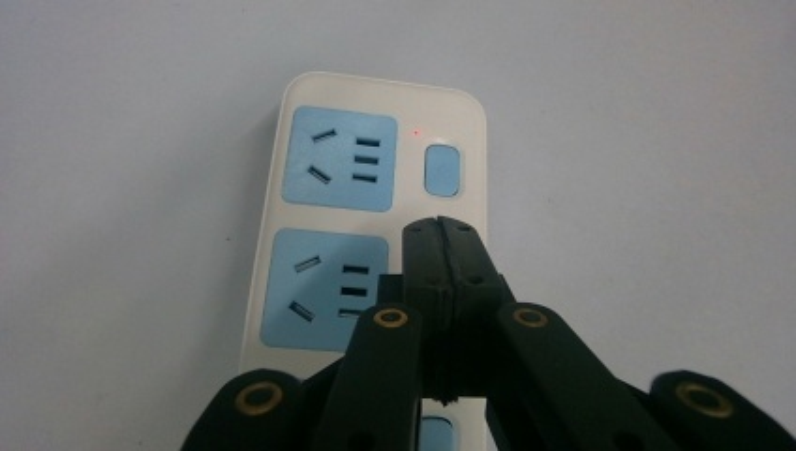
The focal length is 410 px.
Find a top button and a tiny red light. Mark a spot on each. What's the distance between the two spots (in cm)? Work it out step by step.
Top button: pixel (443, 170), depth ≈ 13.8 cm
Tiny red light: pixel (417, 134), depth ≈ 14.0 cm
Offset across the image ≈ 1.5 cm
Depth offset = 14.0 - 13.8 = 0.2 cm
Straight-line distance = √(offset across the image² + depth offset²) = √(1.5² + 0.2²) = 1.5 cm
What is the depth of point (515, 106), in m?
0.179
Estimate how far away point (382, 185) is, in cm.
13.3
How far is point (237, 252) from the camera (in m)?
0.148
